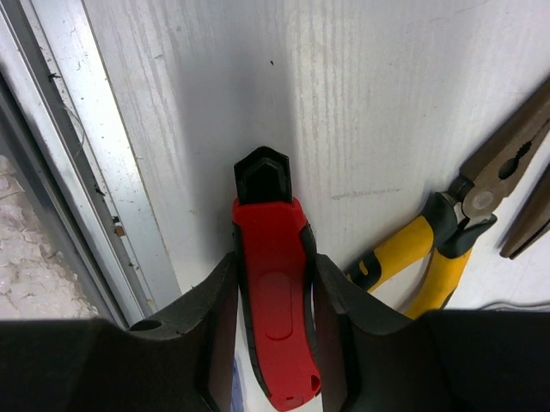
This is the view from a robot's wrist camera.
What's the depth to the spot at pixel (394, 146)?
=> roughly 131 mm
What's the depth to the spot at pixel (152, 64)?
=> roughly 104 mm
What's the depth to the spot at pixel (161, 286)?
=> roughly 161 mm
What's the depth to the spot at pixel (357, 227)?
=> roughly 152 mm
What's the depth to the spot at pixel (380, 160)?
=> roughly 133 mm
What's the depth to the spot at pixel (30, 291)?
=> roughly 140 mm
How much is the distance from the spot at pixel (152, 64) to the spot at pixel (380, 160)?
=> roughly 88 mm
Depth to the spot at pixel (131, 47), please.
=> roughly 100 mm
